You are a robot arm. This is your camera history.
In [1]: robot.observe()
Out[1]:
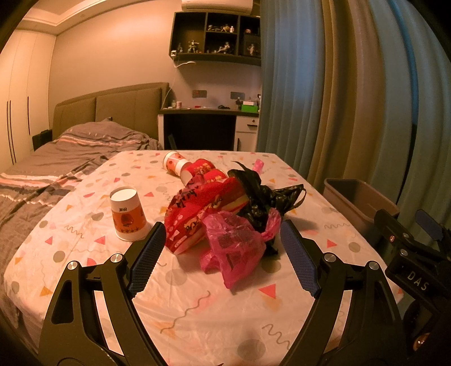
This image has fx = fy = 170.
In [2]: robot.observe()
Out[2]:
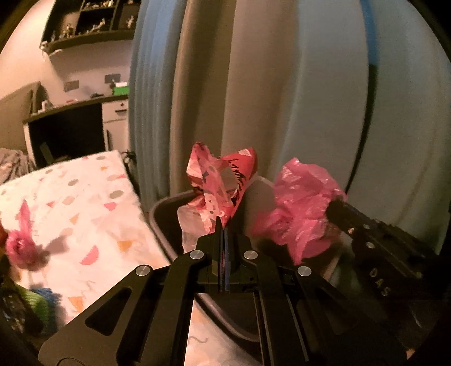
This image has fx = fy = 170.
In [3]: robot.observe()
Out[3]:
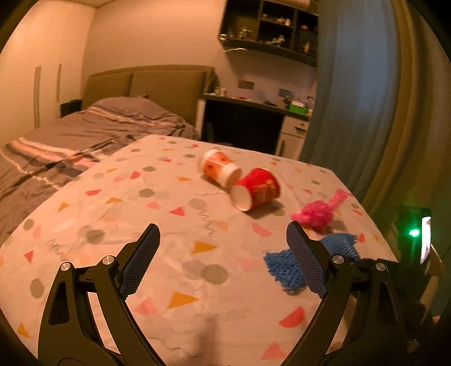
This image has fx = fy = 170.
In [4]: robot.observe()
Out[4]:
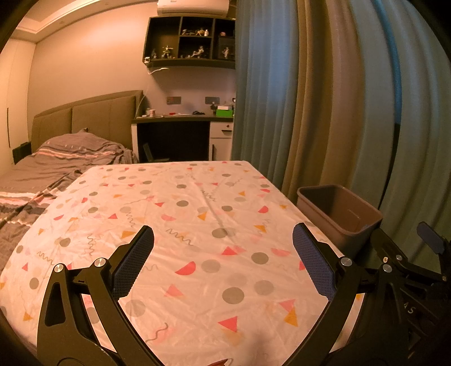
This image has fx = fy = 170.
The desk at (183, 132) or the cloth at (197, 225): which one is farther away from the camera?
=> the desk
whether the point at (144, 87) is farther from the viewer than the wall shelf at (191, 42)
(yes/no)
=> yes
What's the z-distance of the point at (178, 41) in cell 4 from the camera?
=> Its depth is about 51in.
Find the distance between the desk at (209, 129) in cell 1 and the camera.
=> About 66in from the camera.
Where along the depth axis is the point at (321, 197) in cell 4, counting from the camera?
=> 20in.
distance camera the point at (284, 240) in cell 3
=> Roughly 10in from the viewpoint.
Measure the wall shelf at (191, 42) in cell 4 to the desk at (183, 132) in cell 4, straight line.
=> That's roughly 41in.
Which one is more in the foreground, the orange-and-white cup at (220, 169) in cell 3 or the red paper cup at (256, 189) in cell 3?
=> Going with the red paper cup.
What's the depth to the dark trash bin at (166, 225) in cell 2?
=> Around 9in.
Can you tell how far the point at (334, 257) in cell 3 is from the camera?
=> About 3in from the camera.
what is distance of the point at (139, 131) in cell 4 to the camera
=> 55in, roughly.
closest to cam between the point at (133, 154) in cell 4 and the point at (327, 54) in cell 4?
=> Going with the point at (327, 54) in cell 4.
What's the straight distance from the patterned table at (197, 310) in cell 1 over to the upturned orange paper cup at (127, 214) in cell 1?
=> Somewhere around 7in.
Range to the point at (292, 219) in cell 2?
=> The camera is 6in from the point at (292, 219) in cell 2.
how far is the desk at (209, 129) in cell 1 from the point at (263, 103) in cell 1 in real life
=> About 24in apart.
